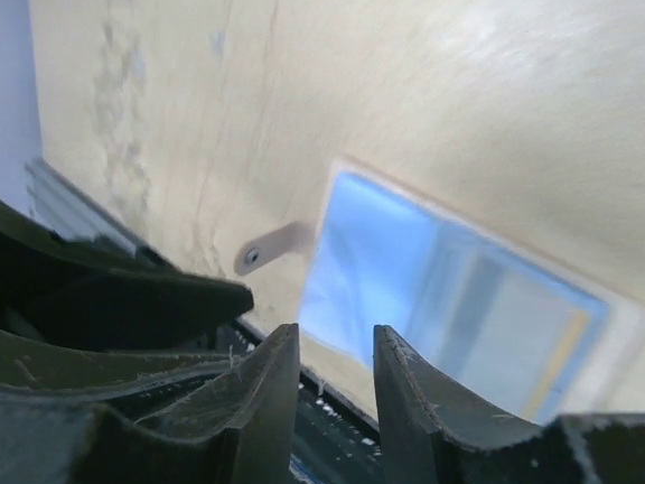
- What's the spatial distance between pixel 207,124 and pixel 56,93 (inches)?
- About 10.9 in apart.
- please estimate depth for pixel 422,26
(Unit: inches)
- Approximately 8.3 in.
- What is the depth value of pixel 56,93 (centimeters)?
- Approximately 51.6 cm.
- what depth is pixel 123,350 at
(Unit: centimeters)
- Pixel 123,350 sits about 20.0 cm away.
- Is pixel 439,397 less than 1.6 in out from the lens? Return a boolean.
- false
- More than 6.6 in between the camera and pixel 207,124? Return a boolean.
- true
